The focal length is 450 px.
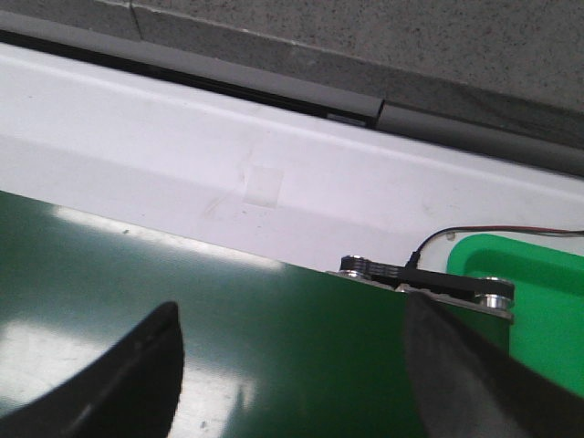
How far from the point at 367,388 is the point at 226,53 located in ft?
0.927

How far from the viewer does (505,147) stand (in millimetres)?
429

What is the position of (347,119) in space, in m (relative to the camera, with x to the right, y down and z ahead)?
(0.058, -0.088, 0.447)

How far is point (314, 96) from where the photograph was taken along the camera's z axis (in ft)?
1.409

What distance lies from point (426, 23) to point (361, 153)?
0.402 ft

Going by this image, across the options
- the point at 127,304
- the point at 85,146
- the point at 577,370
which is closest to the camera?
the point at 127,304

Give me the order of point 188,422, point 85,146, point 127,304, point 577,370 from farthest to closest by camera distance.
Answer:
1. point 85,146
2. point 577,370
3. point 127,304
4. point 188,422

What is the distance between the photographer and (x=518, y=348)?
13.95 inches

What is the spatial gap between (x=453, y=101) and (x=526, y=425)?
1.122ft

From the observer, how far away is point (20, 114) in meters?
0.425

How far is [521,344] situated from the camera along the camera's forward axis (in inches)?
13.99

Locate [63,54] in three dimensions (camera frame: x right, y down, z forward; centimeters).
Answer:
(-22.9, -15.6, 45.9)

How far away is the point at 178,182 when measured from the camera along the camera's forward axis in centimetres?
40.4

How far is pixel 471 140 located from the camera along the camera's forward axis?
0.433 metres

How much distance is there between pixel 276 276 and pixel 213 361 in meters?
0.066

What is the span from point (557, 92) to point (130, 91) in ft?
1.232

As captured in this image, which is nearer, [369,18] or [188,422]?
[188,422]

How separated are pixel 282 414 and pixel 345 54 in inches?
10.36

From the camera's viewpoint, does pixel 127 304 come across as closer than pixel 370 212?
Yes

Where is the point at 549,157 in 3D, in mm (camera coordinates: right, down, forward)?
(245, -48, 426)

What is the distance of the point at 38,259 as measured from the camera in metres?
0.298

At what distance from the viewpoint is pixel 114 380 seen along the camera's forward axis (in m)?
0.076

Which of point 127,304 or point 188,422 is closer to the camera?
point 188,422
